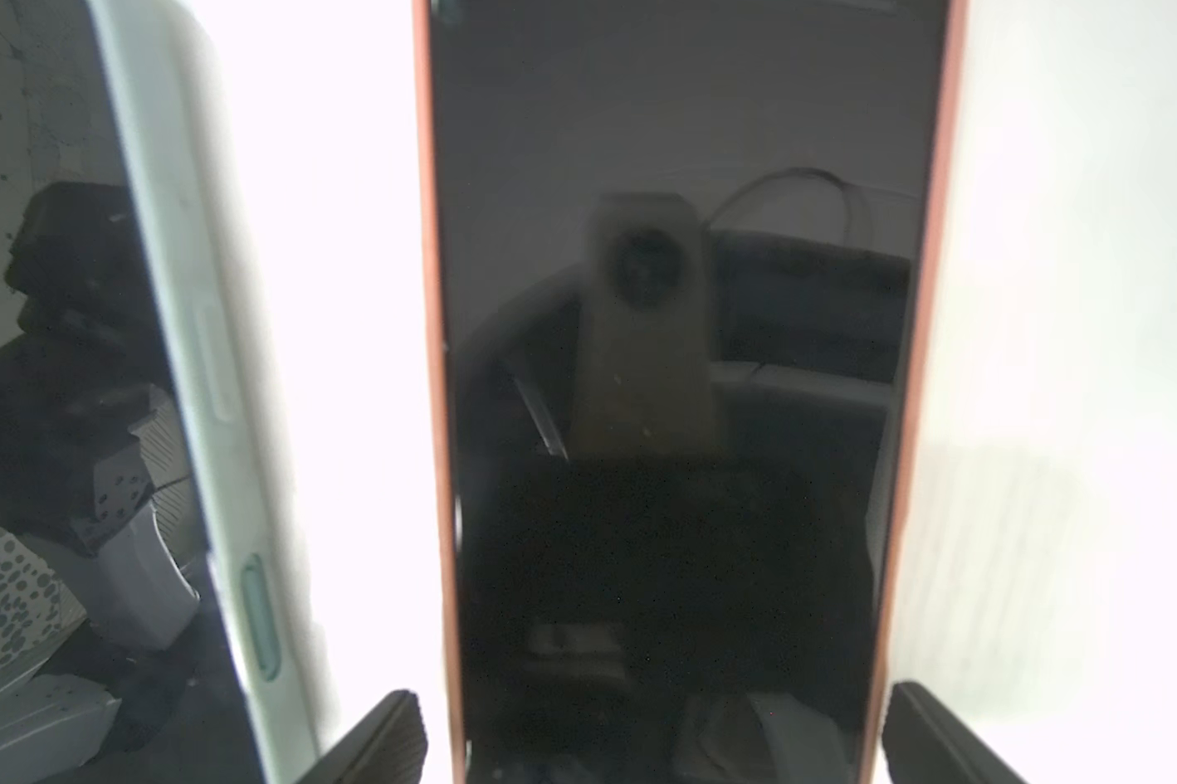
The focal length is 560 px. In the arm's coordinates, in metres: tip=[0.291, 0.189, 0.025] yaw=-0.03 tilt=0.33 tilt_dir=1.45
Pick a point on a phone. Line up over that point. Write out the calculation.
Phone: pixel (687, 89)
Spot straight below the gripper: (652, 704)
Offset right in the picture ≈ 0.004 m
Offset up in the picture ≈ 0.094 m
Picture right, in the arm's axes = (cos(yaw), sin(yaw)) = (cos(-0.03), sin(-0.03)) = (1.000, -0.030)
Picture up, in the arm's axes = (-sin(yaw), cos(yaw)) = (0.030, 1.000)
Move = offset right × picture right + offset up × picture up = 0.004 × (1.000, -0.030) + 0.094 × (0.030, 1.000) = (0.007, 0.094) m
Goal = tip + move = (0.291, 0.189) + (0.007, 0.094) = (0.298, 0.283) m
Distance to move = √(0.007² + 0.094²) = 0.094 m
Lined up already (within 0.02 m)? 0.094 ≥ 0.02, so no
